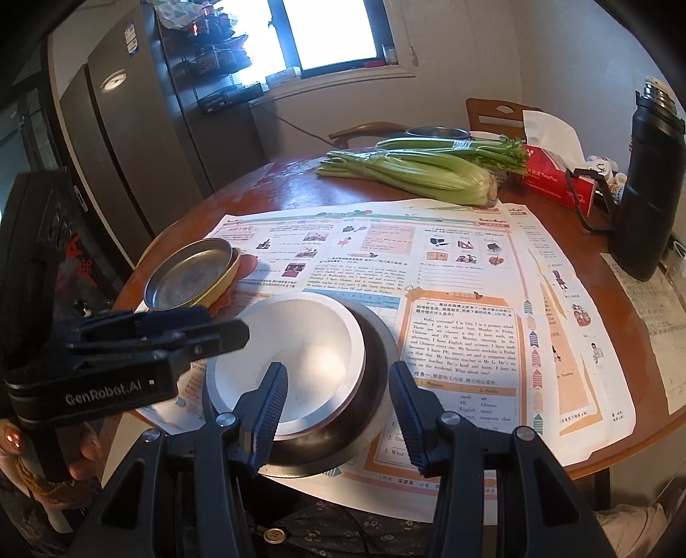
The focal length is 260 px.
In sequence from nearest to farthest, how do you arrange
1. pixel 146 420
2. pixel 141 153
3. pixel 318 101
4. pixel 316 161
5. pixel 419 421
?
pixel 419 421 < pixel 146 420 < pixel 316 161 < pixel 141 153 < pixel 318 101

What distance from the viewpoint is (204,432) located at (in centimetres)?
6.8

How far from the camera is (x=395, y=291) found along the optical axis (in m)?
0.262

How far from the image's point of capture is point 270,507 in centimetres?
23.6

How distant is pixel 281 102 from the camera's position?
1.149 m

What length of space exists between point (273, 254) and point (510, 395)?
0.332m

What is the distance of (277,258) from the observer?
35.2cm

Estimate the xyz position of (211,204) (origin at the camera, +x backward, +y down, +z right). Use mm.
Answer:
(-617, -257, -348)

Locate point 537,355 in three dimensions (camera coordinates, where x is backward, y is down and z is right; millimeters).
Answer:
(-178, 48, 171)

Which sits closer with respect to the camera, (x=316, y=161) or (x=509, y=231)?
(x=509, y=231)

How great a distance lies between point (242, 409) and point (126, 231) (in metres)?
1.704

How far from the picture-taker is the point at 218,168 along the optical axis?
39.39 inches

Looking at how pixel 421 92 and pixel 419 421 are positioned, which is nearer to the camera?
pixel 419 421

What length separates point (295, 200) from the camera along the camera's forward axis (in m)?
0.493

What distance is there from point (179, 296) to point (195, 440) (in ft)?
0.939

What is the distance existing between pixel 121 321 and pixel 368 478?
0.200 meters

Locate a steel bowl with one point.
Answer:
[369, 356]

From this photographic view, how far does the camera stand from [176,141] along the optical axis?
2.436 ft
